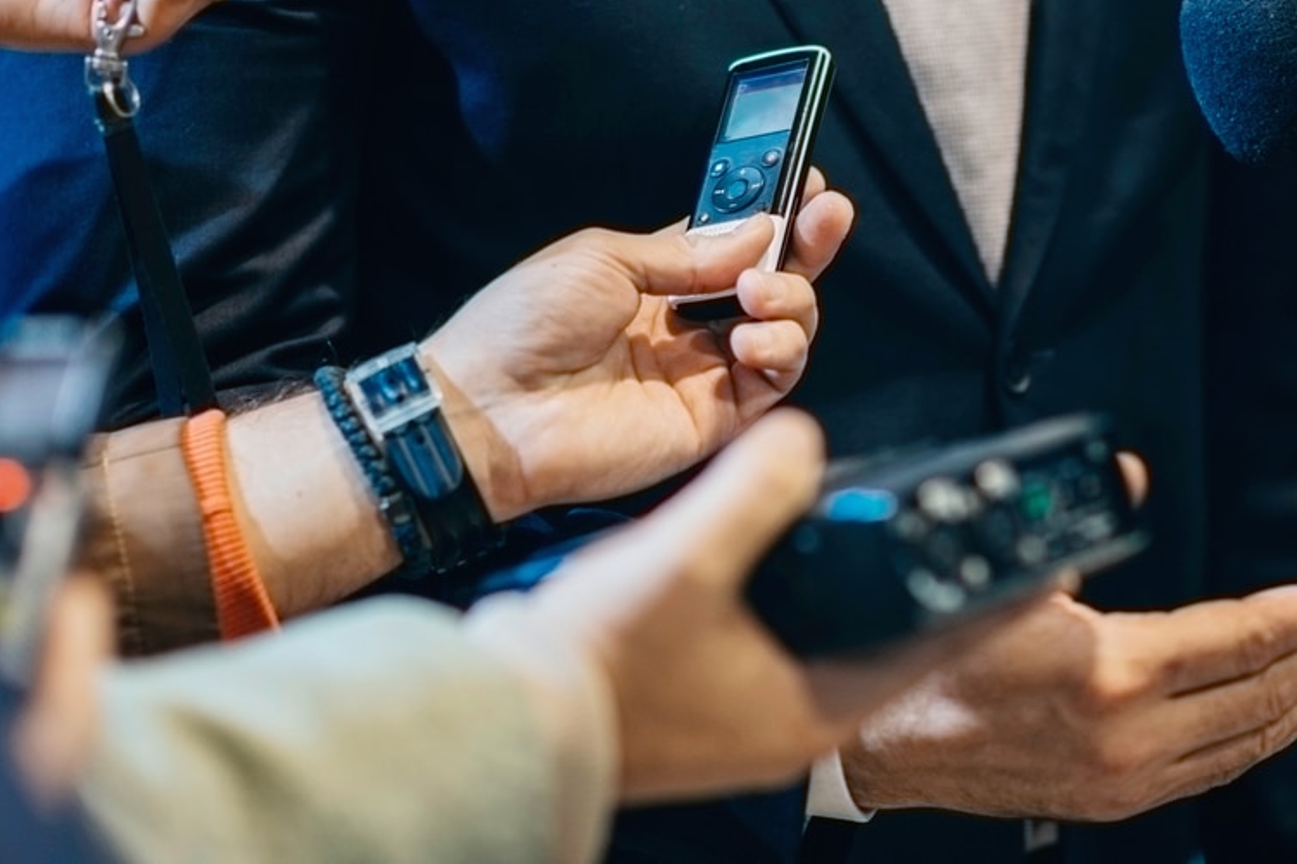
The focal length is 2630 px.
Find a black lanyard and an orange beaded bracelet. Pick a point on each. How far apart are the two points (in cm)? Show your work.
Black lanyard: at (145, 215), depth ~ 86.9 cm
Orange beaded bracelet: at (225, 533), depth ~ 82.1 cm
Difference in the image plane ~ 10.7 cm
Depth difference = 86.9 - 82.1 = 4.8 cm
Distance = sqrt(difference in the image plane**2 + depth difference**2) = sqrt(10.7**2 + 4.8**2) = 11.7 cm
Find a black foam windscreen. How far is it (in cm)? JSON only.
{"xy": [1268, 52], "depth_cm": 86.2}
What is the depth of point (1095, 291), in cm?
110.3
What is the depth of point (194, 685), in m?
0.631
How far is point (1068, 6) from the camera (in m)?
1.079
